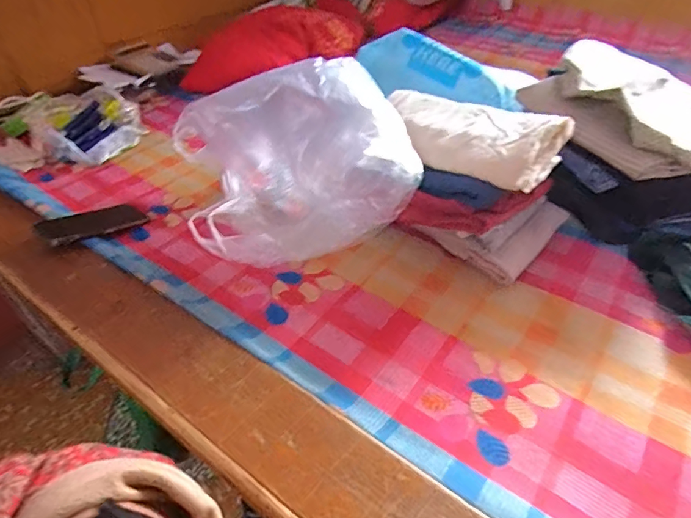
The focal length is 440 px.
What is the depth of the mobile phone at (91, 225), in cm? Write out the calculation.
Edges: (39, 236), (146, 214)
Actual size parallel to the image plane ≈ 18.6 cm
Size in pixels = √((146 − 39)² + (236 − 214)²) = 109 px
Depth = focal length × actual size ÷ size in pixels = 440 × 18.6 ÷ 109 = 75.1 cm
